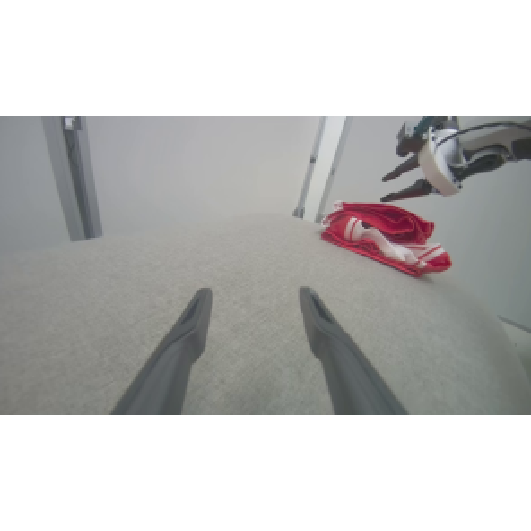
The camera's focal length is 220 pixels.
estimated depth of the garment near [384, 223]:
33.3 centimeters
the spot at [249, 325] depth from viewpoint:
14.9 centimeters
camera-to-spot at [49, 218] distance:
40.8 centimeters
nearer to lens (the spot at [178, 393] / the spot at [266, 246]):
the spot at [178, 393]
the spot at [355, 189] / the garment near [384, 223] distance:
80.3 centimeters
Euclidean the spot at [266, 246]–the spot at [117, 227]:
44.3 centimeters
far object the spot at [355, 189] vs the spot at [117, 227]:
the spot at [355, 189]
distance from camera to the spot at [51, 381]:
9.1 centimeters
